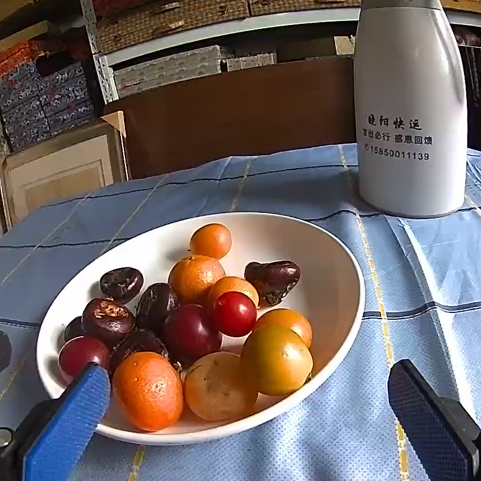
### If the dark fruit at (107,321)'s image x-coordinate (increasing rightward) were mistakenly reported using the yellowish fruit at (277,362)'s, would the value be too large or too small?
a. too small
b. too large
b. too large

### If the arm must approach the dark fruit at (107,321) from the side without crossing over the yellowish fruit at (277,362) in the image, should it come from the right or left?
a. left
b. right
a. left

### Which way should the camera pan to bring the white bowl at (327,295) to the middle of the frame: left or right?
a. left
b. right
b. right

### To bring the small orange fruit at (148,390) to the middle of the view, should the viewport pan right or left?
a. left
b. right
a. left

